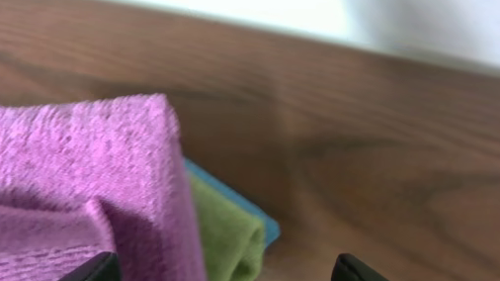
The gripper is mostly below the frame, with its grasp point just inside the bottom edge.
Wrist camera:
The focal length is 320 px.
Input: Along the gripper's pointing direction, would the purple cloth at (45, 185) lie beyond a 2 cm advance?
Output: Yes
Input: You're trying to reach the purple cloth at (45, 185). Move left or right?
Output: Left
